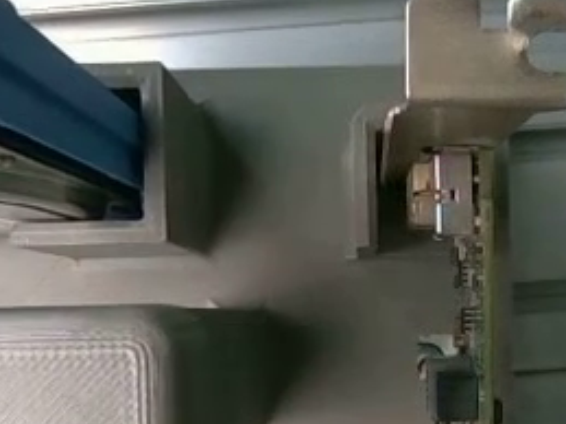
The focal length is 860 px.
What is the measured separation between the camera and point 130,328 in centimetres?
8.3

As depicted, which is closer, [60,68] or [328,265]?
[60,68]

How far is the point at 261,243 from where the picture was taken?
0.224m

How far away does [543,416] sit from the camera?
0.216 m

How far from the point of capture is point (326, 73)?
227 mm

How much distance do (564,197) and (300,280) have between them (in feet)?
0.239

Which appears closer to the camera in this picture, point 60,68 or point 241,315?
point 60,68

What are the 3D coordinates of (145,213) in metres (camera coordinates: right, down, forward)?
(-0.029, 0.001, 0.188)

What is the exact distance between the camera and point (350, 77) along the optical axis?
22.6cm

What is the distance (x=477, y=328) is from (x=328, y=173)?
8.7 cm

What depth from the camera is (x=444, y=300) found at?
21.7cm

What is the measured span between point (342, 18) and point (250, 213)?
57mm

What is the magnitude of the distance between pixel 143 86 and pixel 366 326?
0.080 m

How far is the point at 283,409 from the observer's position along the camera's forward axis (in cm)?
21.9

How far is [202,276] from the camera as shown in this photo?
0.225m

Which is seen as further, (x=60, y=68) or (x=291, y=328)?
(x=291, y=328)

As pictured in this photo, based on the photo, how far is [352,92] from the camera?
0.226m

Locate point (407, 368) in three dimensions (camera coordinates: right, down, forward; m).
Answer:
(0.032, 0.040, 0.217)

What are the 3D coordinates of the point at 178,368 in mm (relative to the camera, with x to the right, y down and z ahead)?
(-10, 15, 85)

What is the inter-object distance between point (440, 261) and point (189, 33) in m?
0.089

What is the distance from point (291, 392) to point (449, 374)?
0.259ft
